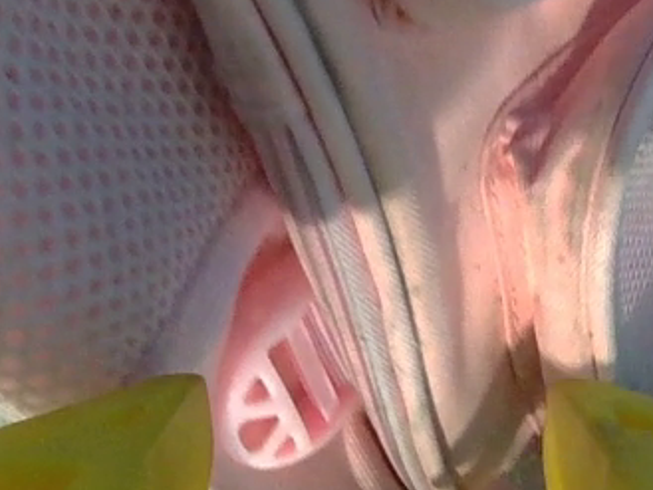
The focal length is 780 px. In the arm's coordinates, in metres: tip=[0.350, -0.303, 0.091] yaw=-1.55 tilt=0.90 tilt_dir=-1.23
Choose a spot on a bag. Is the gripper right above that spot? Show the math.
Bag: pixel (300, 6)
Where the gripper would land: (230, 348)
Gap right in the picture ≈ 0.006 m
Gap up in the picture ≈ 0.049 m
Picture right, in the arm's axes = (cos(yaw), sin(yaw)) = (cos(-1.55), sin(-1.55)) = (0.021, -1.000)
Picture up, in the arm's axes = (-sin(yaw), cos(yaw)) = (1.000, 0.021)
Move = gap right × picture right + gap up × picture up = 0.006 × (0.021, -1.000) + 0.049 × (1.000, 0.021) = (0.049, -0.005) m
Target = tip + move = (0.350, -0.303) + (0.049, -0.005) = (0.399, -0.308) m
Distance to move = √(0.049² + (-0.005)²) = 0.049 m
Lined up (within 0.02 m)? 0.049 ≥ 0.02, so no
